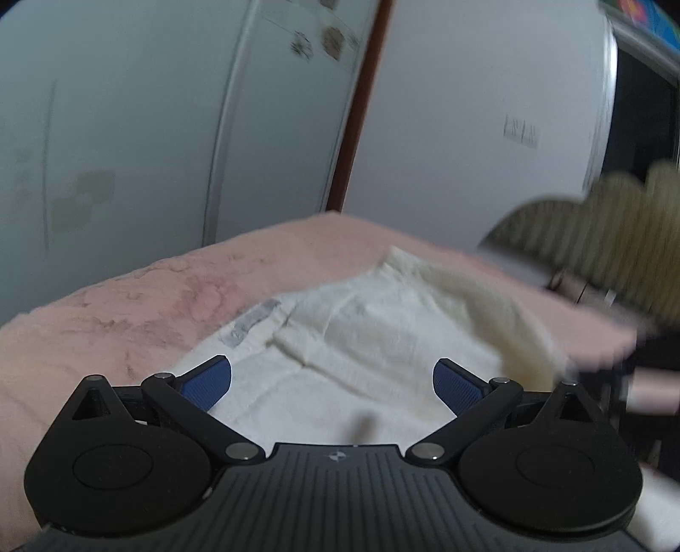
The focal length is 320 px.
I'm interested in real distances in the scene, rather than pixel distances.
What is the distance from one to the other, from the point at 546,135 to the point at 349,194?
1145mm

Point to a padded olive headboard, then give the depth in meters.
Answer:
[595, 238], 1.194 meters

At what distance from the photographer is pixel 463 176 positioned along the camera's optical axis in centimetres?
147.1

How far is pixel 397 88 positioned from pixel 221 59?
1.126 metres

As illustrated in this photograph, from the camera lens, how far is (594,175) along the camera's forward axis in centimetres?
115.7

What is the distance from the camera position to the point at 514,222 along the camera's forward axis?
1.387 m

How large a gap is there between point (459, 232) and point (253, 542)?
66.58 inches

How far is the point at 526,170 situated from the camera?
1.317 metres

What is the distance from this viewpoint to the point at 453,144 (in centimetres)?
144.1

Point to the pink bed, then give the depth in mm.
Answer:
(106, 323), 223 mm

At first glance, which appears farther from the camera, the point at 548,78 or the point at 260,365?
the point at 548,78

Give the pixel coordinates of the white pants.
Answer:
[382, 323]

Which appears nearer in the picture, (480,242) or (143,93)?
(143,93)

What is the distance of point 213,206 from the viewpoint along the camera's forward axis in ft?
2.903

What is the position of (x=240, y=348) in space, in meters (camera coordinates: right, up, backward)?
(-0.077, -0.050, -0.248)

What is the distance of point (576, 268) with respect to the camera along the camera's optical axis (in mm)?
1276

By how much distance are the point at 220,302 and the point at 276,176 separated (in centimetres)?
94.3

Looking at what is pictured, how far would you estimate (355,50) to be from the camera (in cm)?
126.4

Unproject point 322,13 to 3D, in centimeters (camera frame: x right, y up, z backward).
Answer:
(-5.5, 105.9, -89.9)

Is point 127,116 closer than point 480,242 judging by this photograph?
Yes
